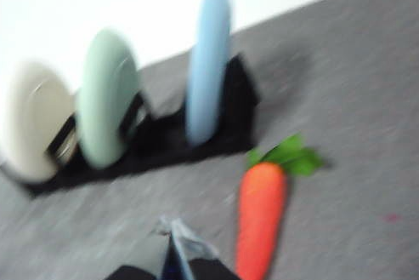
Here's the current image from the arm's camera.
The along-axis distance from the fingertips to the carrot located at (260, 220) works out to 18.5 cm.
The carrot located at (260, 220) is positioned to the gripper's right.
